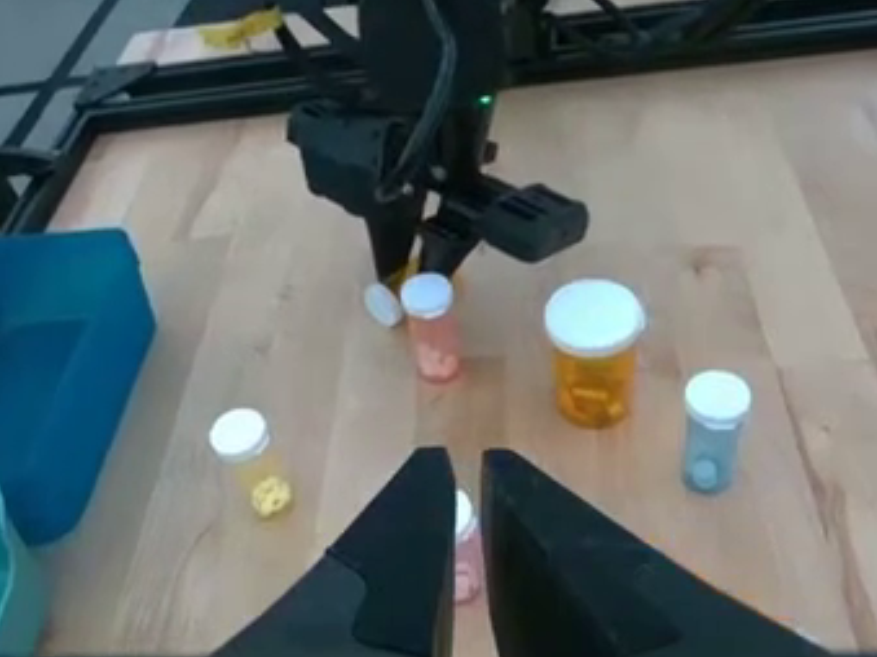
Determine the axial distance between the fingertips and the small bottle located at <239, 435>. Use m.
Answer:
I'd say 0.251 meters.
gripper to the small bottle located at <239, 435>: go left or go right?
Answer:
Left, I think.
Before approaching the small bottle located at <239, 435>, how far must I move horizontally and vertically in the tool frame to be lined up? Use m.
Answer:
It's 0.081 meters left and 0.116 meters down.
